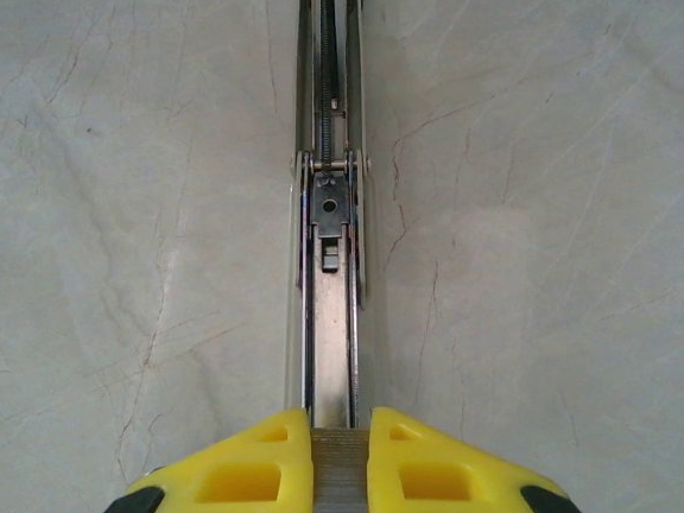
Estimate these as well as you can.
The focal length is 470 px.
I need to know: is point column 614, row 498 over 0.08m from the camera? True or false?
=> True
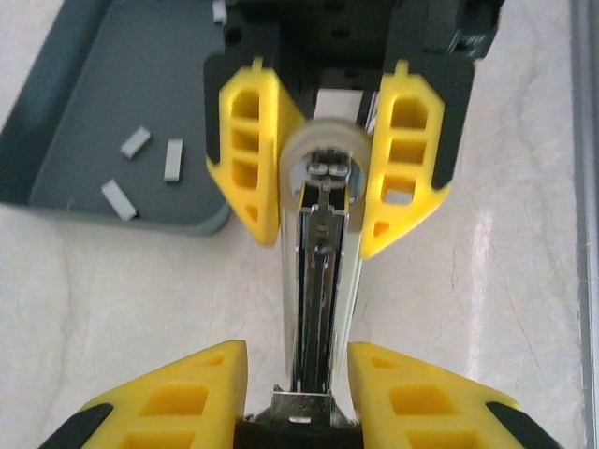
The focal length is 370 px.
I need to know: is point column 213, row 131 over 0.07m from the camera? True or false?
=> True
